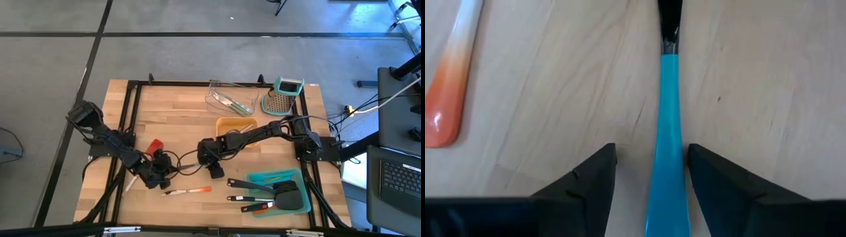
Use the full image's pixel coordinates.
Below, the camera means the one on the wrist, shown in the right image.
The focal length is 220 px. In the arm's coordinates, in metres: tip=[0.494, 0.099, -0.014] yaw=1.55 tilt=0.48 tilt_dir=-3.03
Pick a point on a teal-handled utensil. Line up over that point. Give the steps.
Teal-handled utensil: at (667, 132)
Where the gripper would land: (656, 154)
Offset right in the picture ≈ 0.006 m
Offset up in the picture ≈ 0.011 m
Picture right, in the arm's axes = (cos(yaw), sin(yaw)) = (cos(1.55), sin(1.55)) = (0.021, 1.000)
Picture up, in the arm's axes = (-sin(yaw), cos(yaw)) = (-1.000, 0.021)
Move = offset right × picture right + offset up × picture up = 0.006 × (0.021, 1.000) + 0.011 × (-1.000, 0.021) = (-0.011, 0.006) m
New position = tip + move = (0.494, 0.099) + (-0.011, 0.006) = (0.483, 0.105) m
Distance to move = √((-0.011)² + 0.006²) = 0.013 m
Lined up before moving (within 0.02 m)? 0.013 < 0.02, so yes
